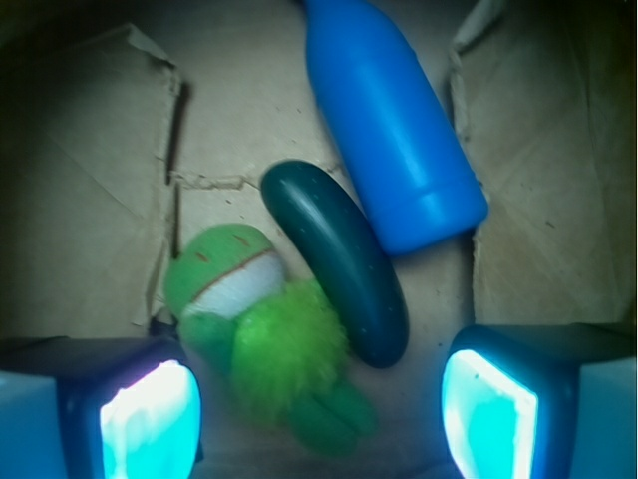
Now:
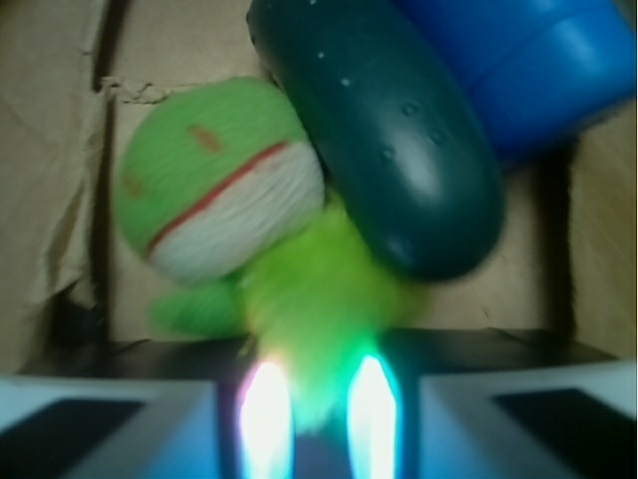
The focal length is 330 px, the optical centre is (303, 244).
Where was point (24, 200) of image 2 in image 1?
[120, 253]
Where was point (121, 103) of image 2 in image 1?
[183, 188]
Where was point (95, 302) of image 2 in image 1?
[172, 322]
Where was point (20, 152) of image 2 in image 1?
[115, 220]
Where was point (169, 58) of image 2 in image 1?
[214, 157]
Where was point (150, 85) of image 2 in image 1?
[201, 176]
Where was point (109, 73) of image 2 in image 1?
[174, 167]
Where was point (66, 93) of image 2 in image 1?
[145, 181]
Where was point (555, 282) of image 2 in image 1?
[473, 309]
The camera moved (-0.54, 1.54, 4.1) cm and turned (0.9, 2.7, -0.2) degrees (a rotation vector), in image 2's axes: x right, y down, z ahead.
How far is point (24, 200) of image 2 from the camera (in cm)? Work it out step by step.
In image 1: (120, 253)
Lens distortion: too large to triangulate
Depth ≈ 7.4 cm
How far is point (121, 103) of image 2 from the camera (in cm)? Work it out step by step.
In image 1: (183, 188)
Lens distortion: too large to triangulate
Depth ≈ 7.6 cm
